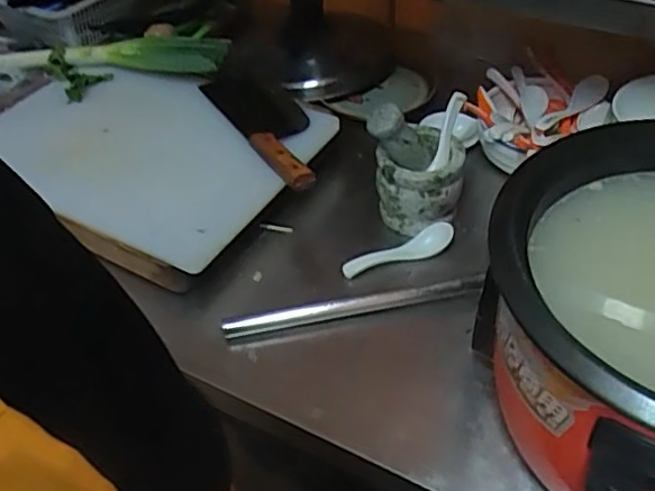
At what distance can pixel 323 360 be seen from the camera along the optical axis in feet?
2.389

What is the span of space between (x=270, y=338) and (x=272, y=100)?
0.384m

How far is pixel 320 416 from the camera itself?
66.7 cm

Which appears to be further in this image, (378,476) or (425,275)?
(425,275)

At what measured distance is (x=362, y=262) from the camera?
79.5cm

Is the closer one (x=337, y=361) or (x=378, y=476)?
(x=378, y=476)

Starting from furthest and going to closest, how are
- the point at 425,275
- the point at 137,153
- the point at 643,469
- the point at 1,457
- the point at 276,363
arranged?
the point at 137,153, the point at 425,275, the point at 276,363, the point at 643,469, the point at 1,457

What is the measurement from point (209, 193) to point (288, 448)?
325mm

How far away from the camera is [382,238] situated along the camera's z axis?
829 millimetres

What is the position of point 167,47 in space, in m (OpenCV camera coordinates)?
(-0.247, -0.306, 1.037)

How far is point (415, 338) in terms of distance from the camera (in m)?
0.733

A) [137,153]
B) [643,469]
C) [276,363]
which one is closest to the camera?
[643,469]

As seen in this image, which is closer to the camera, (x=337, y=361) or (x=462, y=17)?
(x=337, y=361)

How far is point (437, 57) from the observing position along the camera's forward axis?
1.103 metres

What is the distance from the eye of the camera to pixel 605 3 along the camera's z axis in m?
0.678

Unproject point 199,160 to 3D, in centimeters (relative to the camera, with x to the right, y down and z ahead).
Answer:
(-17.1, -11.4, 89.4)

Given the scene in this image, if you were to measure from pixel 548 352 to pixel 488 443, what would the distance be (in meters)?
0.235

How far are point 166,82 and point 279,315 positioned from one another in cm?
46.2

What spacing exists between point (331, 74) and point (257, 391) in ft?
1.785

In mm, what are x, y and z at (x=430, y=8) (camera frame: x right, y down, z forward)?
(161, -370, 1033)

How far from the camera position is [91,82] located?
101.9cm

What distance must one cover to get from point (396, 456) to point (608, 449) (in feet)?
0.810

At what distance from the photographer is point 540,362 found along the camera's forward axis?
1.539 feet
